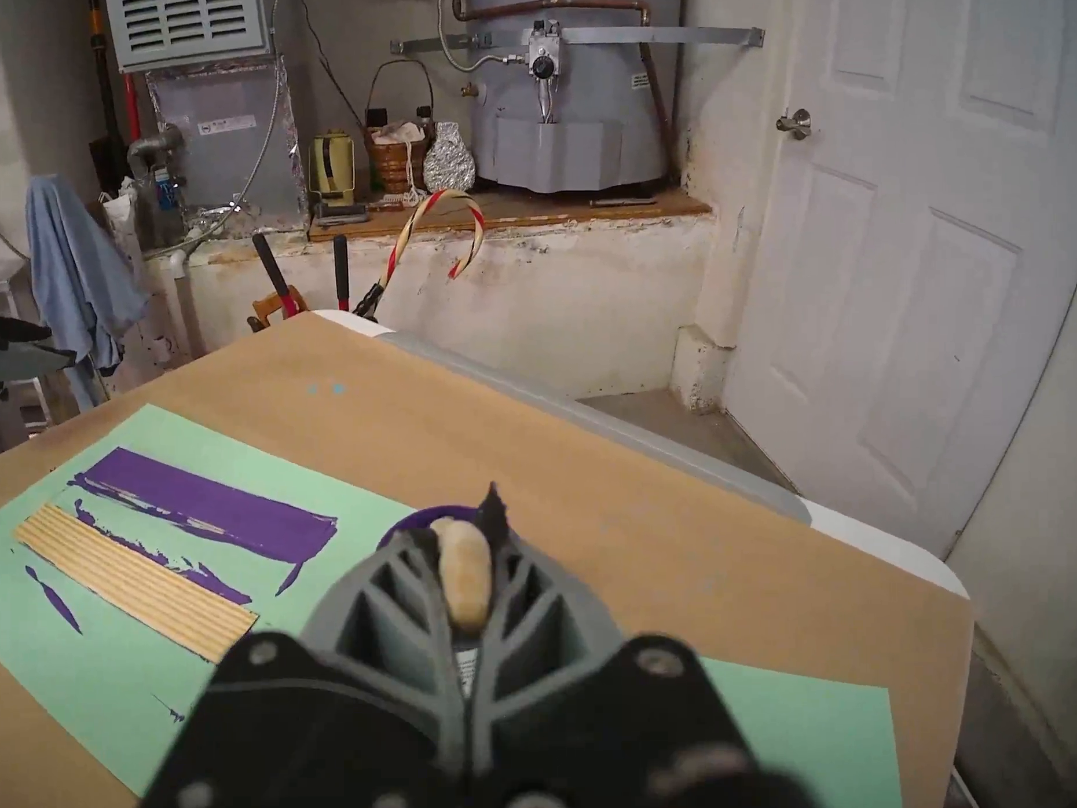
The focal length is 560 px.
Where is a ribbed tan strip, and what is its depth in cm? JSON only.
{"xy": [183, 611], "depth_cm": 30.7}
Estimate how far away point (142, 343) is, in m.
1.381
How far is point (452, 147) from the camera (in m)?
1.673
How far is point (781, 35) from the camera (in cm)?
117.3
